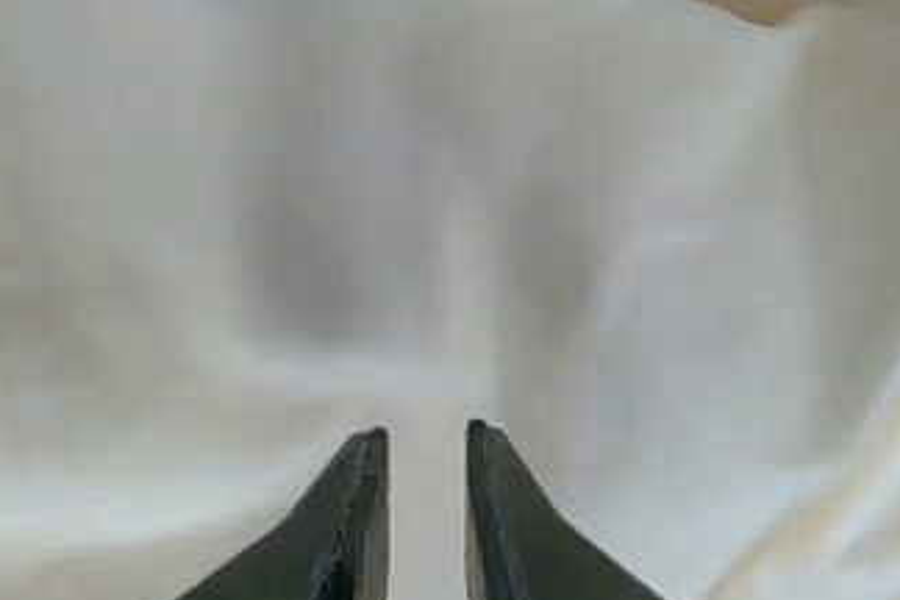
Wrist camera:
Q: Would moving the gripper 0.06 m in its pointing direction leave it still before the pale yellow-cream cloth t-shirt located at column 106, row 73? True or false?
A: false
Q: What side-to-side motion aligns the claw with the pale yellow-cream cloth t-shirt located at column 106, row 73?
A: left 3.9 cm
